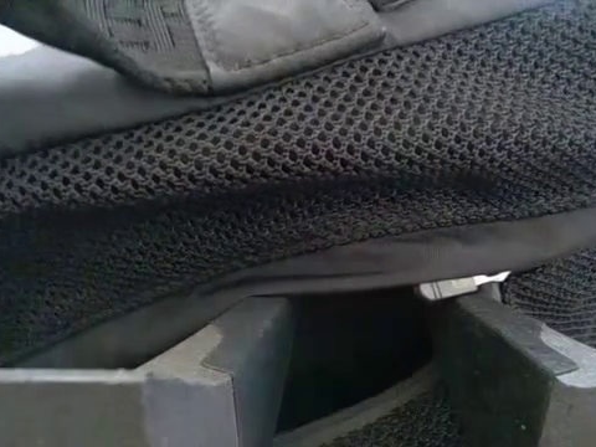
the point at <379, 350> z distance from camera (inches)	4.0
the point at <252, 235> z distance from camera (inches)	3.4
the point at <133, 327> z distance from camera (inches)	3.7
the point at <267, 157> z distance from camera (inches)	3.1
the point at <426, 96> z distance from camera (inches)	3.3
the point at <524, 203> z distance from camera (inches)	3.6
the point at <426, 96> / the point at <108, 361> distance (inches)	3.6
